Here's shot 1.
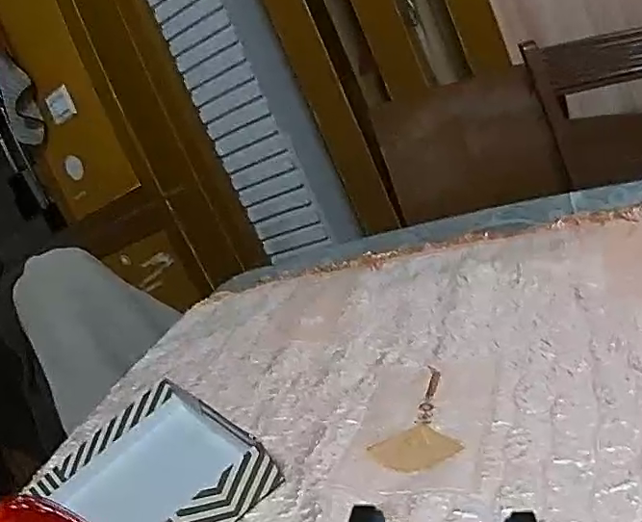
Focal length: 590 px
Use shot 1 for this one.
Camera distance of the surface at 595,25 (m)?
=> Approximately 1.045 metres
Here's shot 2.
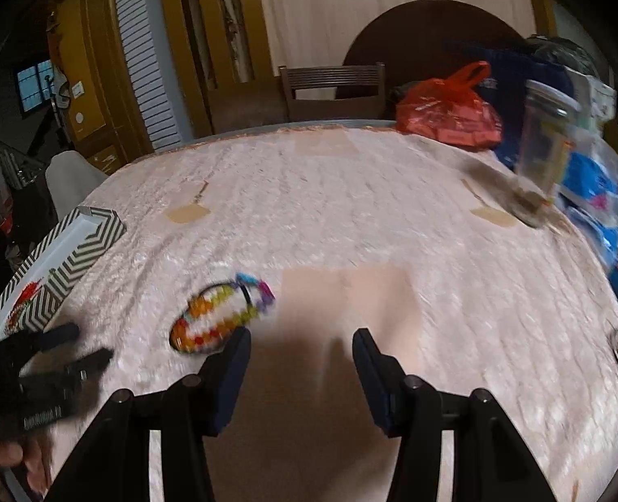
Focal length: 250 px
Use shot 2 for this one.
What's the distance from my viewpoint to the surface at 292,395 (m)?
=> Approximately 0.128 metres
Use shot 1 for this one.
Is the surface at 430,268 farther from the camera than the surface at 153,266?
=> No
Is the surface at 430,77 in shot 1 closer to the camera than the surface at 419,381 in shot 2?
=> No
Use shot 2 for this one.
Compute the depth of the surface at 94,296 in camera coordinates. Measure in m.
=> Approximately 0.203 metres
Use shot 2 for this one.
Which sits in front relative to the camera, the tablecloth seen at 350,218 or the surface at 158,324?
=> The surface at 158,324
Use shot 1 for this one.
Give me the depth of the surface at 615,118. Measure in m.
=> Approximately 0.879 metres
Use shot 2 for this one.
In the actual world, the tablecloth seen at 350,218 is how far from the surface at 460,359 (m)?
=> Approximately 0.168 metres
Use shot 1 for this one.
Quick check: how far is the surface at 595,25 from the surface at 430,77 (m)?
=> Approximately 0.356 metres
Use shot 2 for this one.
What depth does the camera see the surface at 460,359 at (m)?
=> Approximately 0.130 metres
